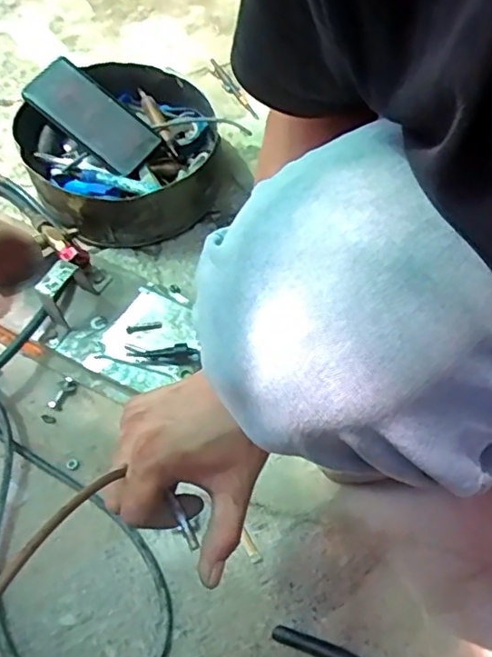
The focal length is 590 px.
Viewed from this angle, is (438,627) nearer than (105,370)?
Yes

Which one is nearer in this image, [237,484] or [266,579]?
[237,484]

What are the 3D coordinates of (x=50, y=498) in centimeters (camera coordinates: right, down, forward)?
(-19.2, 17.0, 61.9)

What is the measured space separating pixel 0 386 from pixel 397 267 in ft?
1.90

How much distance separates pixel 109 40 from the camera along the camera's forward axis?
99.3 cm

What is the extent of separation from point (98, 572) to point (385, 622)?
27.5 cm

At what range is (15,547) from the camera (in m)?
0.59

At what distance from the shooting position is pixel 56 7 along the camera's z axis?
1.01m

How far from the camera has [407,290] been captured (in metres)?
0.21

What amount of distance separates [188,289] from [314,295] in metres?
0.54

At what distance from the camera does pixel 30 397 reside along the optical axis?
0.68m

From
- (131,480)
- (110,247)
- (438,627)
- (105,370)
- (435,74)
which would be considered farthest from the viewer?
(110,247)

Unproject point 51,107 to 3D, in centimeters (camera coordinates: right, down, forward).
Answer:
(-23.3, -27.0, 75.7)

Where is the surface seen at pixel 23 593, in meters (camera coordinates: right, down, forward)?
(-0.199, 0.241, 0.565)

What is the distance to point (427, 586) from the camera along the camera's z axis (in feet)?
1.79

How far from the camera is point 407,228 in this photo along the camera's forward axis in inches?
8.66

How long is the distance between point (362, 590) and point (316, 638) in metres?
0.06

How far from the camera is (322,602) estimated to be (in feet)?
1.81

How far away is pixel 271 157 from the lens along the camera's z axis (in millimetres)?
432

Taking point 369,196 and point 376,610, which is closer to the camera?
point 369,196

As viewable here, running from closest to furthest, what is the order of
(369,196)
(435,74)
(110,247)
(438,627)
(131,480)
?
1. (435,74)
2. (369,196)
3. (131,480)
4. (438,627)
5. (110,247)

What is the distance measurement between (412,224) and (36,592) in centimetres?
51.3

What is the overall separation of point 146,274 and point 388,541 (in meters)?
0.42
